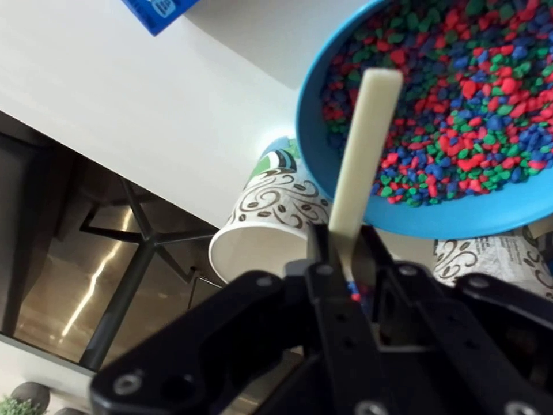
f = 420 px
Query: Is the blue bowl at 443,221 nearer the camera than the white spoon at 366,155, or is it the reverse?
Result: The white spoon.
Query: Quick one: the spot at pixel 459,256 nearer the lens than the spot at pixel 105,257?
Result: Yes.
Query: Who's farther from the camera here, the spot at pixel 461,63 or the spot at pixel 47,61?
Result: The spot at pixel 47,61.
Query: Find the distance between the white spoon at 366,155 and the blue bowl at 443,221. (in centimetres)
Result: 18.6 cm.
Query: Identify the one closer to the camera: the spot at pixel 488,67 or the spot at pixel 473,154.
Result: The spot at pixel 488,67.
Query: How far is the spot at pixel 321,42 from where the picture was taken, in centimetres?
Result: 28.1 cm.
